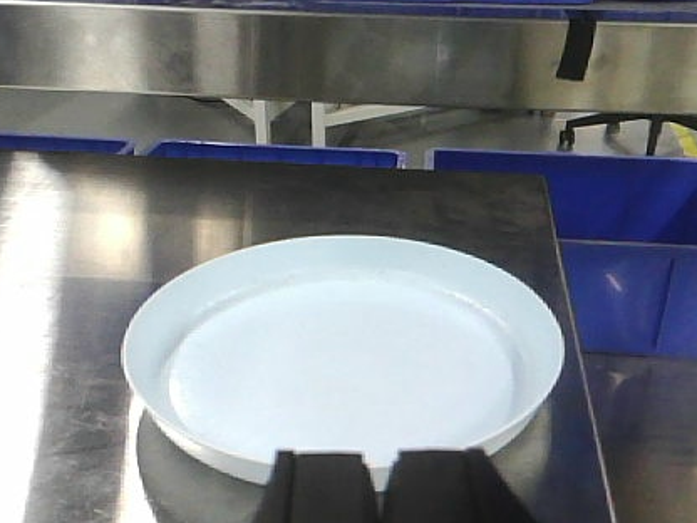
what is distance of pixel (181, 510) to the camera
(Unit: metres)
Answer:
That's 0.291 metres.
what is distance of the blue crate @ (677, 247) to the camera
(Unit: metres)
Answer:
That's 1.027 metres.
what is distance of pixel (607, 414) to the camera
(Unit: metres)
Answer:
That's 1.000 metres.
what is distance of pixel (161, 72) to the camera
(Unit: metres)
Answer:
That's 0.584 metres.
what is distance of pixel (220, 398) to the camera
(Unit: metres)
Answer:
That's 0.347 metres.
